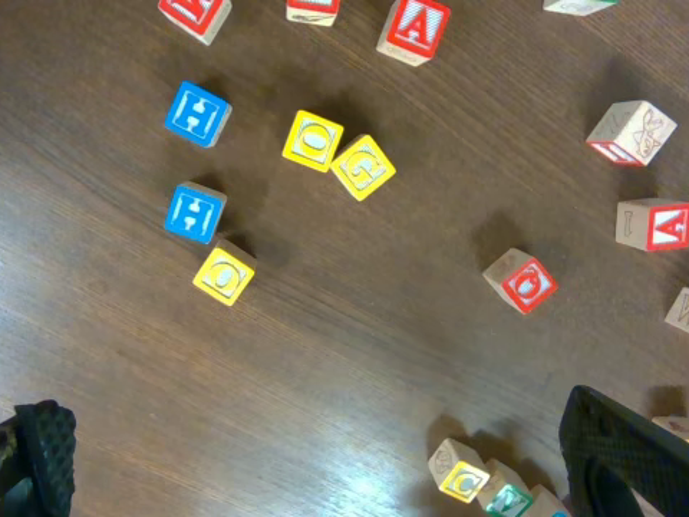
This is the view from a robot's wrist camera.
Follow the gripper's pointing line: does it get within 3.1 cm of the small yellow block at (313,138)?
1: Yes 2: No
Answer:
1
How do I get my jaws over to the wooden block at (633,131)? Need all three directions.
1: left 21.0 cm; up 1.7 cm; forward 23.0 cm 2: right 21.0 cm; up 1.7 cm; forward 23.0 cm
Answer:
2
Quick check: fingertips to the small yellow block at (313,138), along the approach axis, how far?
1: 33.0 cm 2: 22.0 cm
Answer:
2
